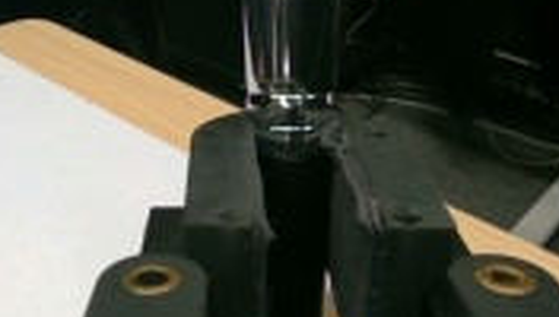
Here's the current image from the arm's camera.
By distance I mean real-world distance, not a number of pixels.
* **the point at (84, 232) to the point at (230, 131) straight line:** 11 inches
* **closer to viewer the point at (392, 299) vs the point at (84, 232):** the point at (392, 299)
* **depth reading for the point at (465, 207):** 64 inches
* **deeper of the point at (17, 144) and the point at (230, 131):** the point at (17, 144)
